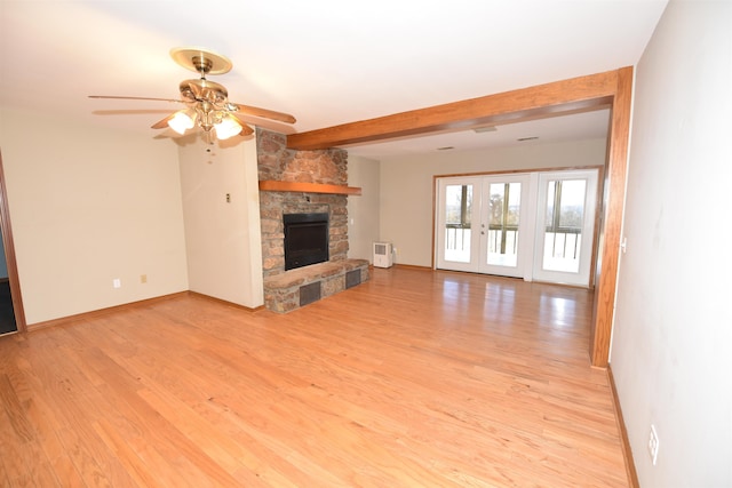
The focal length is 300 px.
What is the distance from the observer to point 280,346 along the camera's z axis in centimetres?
292

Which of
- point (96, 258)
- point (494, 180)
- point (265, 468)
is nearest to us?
point (265, 468)

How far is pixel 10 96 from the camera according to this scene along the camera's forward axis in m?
2.67

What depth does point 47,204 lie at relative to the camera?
3.37 m

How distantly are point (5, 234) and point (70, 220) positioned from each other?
0.53m

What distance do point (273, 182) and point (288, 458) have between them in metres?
3.05

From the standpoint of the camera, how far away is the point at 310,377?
2406 mm

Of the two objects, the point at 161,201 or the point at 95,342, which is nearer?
the point at 95,342

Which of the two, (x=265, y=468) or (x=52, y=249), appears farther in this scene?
(x=52, y=249)

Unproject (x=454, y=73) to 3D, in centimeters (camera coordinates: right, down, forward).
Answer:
(67, -129, 229)

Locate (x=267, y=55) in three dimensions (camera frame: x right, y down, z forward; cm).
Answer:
(-65, -125, 199)

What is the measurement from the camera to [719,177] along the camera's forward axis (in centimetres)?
93

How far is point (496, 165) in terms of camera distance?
5.39 meters

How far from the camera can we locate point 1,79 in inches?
90.8

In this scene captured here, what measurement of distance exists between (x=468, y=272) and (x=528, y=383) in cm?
375

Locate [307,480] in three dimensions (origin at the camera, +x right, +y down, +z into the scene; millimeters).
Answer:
(-295, 1185, 1512)

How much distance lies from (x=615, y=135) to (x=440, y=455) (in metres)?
2.54

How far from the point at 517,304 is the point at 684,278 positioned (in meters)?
3.19

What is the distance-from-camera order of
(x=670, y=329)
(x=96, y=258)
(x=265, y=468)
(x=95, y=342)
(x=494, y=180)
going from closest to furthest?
1. (x=670, y=329)
2. (x=265, y=468)
3. (x=95, y=342)
4. (x=96, y=258)
5. (x=494, y=180)

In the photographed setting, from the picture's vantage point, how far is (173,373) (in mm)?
2477

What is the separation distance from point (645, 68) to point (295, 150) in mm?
3749

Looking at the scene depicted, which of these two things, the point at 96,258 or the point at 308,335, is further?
the point at 96,258

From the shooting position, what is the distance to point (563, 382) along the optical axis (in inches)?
91.0
